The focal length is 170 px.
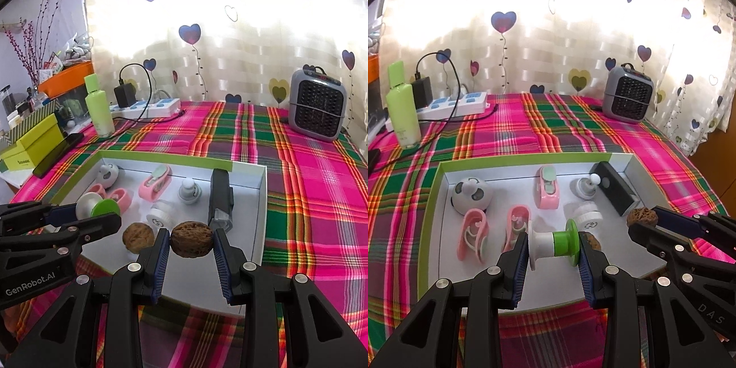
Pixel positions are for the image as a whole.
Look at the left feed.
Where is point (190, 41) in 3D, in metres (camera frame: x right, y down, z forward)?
(0.014, -0.383, 0.352)

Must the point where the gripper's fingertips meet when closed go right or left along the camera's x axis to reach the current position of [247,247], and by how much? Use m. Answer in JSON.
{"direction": "right", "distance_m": 0.052}

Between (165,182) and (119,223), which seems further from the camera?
(165,182)

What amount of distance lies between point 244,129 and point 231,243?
231mm

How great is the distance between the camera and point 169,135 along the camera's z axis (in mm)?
314

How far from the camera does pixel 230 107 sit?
40.0 centimetres

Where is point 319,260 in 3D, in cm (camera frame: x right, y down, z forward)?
(12.7, 7.2, 11.5)

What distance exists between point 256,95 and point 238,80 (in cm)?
6.6

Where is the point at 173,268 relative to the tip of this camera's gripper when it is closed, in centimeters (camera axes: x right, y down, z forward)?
(-1.5, 3.3, 1.2)

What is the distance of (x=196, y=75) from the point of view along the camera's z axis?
0.429 meters

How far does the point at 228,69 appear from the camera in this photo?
0.387 meters

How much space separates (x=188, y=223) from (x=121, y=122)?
15.26 inches

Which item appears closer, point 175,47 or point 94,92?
point 94,92

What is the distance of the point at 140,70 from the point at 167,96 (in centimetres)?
15.5

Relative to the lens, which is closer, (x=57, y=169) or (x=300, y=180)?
(x=300, y=180)

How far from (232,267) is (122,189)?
0.158 m

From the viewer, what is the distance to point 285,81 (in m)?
0.352

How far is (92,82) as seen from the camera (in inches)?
11.26

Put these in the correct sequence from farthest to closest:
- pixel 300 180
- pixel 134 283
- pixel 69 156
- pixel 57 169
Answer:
pixel 69 156, pixel 57 169, pixel 300 180, pixel 134 283

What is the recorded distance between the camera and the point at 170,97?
482mm

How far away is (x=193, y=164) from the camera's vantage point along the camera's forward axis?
7.93 inches

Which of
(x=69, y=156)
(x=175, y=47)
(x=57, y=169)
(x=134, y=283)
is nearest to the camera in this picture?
(x=134, y=283)

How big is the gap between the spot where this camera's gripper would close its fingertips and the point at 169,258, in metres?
0.038

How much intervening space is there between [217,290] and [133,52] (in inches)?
24.98

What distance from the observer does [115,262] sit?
0.487 feet

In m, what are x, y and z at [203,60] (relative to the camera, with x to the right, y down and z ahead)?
(0.052, -0.337, 0.389)

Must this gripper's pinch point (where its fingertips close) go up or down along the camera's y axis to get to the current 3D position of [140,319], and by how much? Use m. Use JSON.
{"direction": "down", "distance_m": 0.070}
